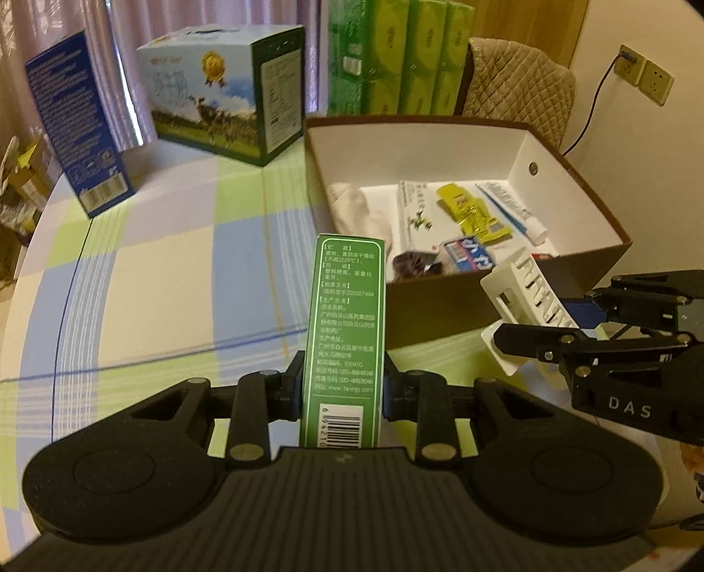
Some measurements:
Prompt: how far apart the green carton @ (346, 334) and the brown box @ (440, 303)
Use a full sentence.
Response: The segment joining the green carton @ (346, 334) and the brown box @ (440, 303) has a length of 5.8 inches.

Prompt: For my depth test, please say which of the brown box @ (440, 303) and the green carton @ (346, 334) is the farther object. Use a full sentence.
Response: Of the brown box @ (440, 303) and the green carton @ (346, 334), the one farther from the camera is the brown box.

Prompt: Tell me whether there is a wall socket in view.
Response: Yes, there is.

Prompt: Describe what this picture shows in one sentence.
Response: A black gripper holds a slim carton upright over a table with a checked cover, where an open box of small items and several other packages stand, with another robotic gripper at the right.

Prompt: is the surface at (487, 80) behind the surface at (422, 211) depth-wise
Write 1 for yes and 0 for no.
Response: 1

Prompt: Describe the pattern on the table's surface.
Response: It has a checked pattern of pale blue, green, yellow and whitish blocks.

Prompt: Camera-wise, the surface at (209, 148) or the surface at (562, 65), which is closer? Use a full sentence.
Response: Measured from the camera, the closer of the surface at (209, 148) and the surface at (562, 65) is the surface at (209, 148).

